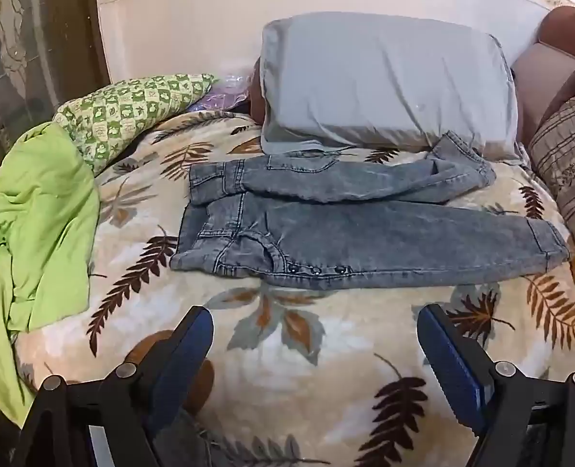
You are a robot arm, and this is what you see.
In this image, the depth of the surface at (505, 337) is roughly 29.7 centimeters.
In this image, the depth of the surface at (265, 75) is roughly 65.9 centimeters.
In this image, the depth of the surface at (530, 193) is roughly 51.1 centimeters.
In this image, the depth of the surface at (536, 157) is roughly 57.3 centimeters.
In this image, the depth of the surface at (414, 262) is roughly 39.8 centimeters.
In this image, the depth of the surface at (354, 220) is roughly 46.1 centimeters.
